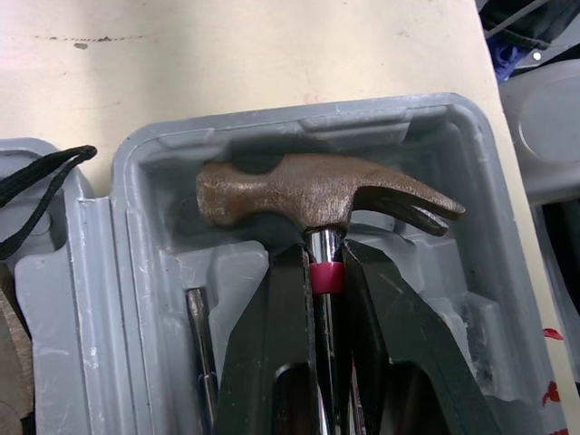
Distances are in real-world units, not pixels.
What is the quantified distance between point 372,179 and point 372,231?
24mm

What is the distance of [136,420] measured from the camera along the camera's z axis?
0.304 ft

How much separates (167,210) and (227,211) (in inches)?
0.74

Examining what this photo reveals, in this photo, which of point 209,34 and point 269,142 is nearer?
point 269,142

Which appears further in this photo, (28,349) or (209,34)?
(209,34)

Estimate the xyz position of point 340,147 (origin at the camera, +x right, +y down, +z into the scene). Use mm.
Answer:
(15, -24, 116)

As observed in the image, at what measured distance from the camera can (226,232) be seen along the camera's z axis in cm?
11.1

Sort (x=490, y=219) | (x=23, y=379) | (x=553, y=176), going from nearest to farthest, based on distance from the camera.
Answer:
(x=23, y=379) → (x=490, y=219) → (x=553, y=176)

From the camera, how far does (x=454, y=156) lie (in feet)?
0.394

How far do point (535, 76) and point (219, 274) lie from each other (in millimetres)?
269

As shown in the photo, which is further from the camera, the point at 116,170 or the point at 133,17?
the point at 133,17

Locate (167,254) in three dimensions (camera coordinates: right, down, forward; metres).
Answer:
(-0.038, 0.010, 0.106)

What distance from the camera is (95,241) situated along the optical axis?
9.7 centimetres

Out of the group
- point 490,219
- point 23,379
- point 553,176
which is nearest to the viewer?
point 23,379

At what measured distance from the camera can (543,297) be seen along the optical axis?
0.440 feet

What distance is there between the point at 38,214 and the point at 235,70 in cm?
7.9

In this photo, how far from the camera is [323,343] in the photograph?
8.8 cm

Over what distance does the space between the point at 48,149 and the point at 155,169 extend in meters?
0.031

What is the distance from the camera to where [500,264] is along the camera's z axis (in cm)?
11.2

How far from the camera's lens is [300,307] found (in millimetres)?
71

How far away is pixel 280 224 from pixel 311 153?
0.025 meters

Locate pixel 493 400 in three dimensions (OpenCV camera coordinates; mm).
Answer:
(65, 58, 114)

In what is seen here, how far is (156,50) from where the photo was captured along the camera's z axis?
0.125 meters
